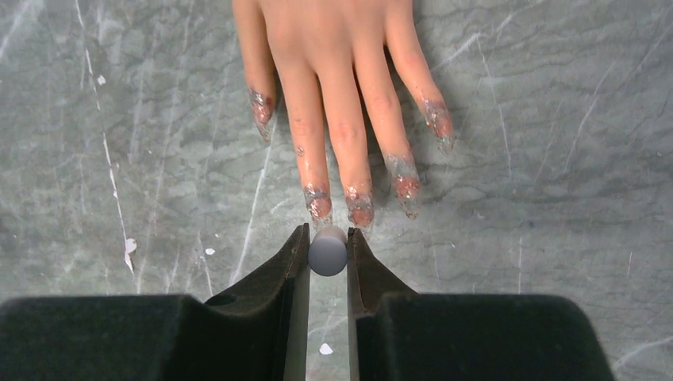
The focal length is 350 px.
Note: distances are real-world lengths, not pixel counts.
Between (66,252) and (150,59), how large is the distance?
0.207m

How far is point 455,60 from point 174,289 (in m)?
0.257

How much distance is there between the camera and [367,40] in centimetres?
15.2

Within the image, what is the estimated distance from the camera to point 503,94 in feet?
0.525

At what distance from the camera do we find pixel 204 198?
23.7 centimetres

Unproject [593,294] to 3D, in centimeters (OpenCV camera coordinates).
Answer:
(12.4, 5.2, 16.9)

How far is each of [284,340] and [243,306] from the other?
0.019 meters

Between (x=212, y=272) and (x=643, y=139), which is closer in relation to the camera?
(x=643, y=139)

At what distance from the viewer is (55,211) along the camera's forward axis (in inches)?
11.69

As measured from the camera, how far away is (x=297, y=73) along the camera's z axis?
0.164m

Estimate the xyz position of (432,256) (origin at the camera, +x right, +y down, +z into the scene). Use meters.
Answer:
(0.050, 0.038, 0.192)

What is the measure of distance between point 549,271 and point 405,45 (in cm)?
13.2

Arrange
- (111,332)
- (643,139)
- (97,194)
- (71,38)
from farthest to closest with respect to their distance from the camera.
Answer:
(97,194), (71,38), (643,139), (111,332)

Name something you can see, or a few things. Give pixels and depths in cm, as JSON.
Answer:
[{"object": "white round brush cap", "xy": [328, 252], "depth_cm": 12.6}]

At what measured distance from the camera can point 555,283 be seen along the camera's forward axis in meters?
0.173

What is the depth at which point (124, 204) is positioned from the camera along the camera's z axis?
26.6 centimetres

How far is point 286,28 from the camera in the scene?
0.502 feet

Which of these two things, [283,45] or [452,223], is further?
[452,223]
